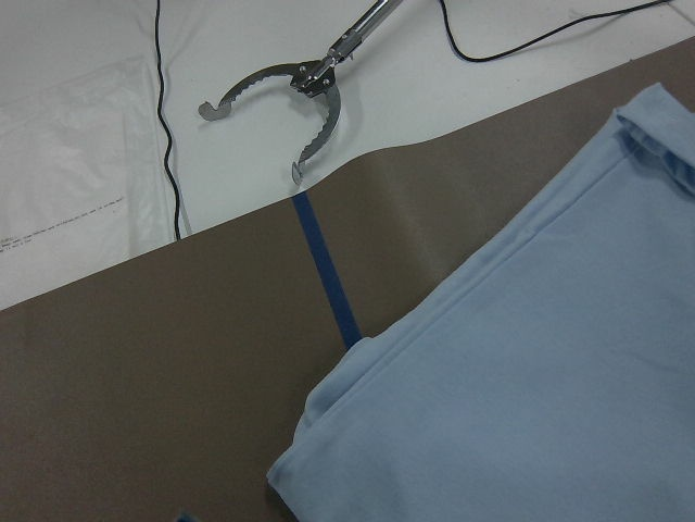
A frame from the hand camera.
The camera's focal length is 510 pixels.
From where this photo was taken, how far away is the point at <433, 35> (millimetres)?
About 546 mm
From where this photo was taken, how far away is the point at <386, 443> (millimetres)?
About 244 mm
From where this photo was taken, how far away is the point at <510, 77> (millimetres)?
About 497 mm
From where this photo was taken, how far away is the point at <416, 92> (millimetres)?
About 509 mm
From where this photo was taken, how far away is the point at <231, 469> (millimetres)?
About 253 mm
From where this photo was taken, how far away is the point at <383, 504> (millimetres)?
About 232 mm
